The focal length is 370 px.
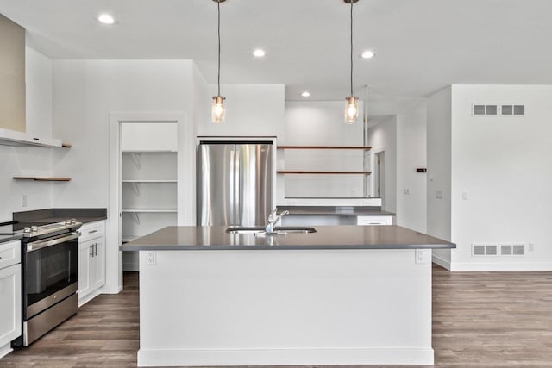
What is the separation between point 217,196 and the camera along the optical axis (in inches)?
174

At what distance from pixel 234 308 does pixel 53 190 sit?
2.84 m

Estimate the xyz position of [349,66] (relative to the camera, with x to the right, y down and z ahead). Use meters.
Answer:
(0.87, -1.39, 4.36)

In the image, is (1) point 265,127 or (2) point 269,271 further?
(1) point 265,127

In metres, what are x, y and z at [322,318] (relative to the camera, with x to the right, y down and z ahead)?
(0.32, 0.93, 2.54)

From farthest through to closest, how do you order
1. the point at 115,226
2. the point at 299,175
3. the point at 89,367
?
the point at 299,175 → the point at 115,226 → the point at 89,367

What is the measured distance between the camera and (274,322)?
2535mm

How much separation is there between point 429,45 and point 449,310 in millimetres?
2623

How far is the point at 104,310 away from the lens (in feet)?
11.8

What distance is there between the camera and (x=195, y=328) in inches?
99.5

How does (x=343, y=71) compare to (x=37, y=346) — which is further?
(x=343, y=71)

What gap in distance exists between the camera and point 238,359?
2.52 m

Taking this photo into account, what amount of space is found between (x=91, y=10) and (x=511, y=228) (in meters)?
5.75

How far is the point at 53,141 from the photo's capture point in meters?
3.63

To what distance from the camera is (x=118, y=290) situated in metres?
4.18

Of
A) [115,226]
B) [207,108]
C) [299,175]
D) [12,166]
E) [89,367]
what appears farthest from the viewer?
[299,175]

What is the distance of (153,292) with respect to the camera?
2521 mm

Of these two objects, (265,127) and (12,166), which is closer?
(12,166)

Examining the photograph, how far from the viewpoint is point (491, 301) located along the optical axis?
3887 mm

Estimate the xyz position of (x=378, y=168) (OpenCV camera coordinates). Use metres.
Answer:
(2.61, -0.40, 9.41)

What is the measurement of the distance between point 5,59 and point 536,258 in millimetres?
6744

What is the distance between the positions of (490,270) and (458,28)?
3587mm

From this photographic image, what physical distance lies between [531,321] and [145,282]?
3.35m
